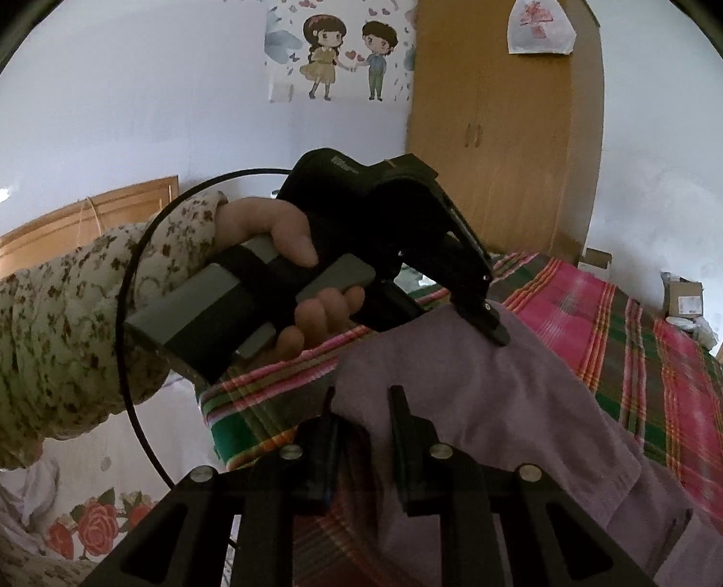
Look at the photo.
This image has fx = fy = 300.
<question>Now determine: the point at [280, 344] or the point at [440, 146], which is farther from the camera? Use a full sentence.</question>
<answer>Depth comparison of the point at [280, 344] and the point at [440, 146]: the farther is the point at [440, 146].</answer>
<question>Now determine: the point at [307, 88] or the point at [361, 102], which is farther from the camera? Use a full sentence.</question>
<answer>Depth comparison of the point at [307, 88] and the point at [361, 102]: the farther is the point at [361, 102].</answer>
<question>Now determine: the point at [294, 397] or the point at [270, 437], which is farther from the camera? Use a full sentence.</question>
<answer>Depth comparison of the point at [294, 397] and the point at [270, 437]: the farther is the point at [294, 397].</answer>
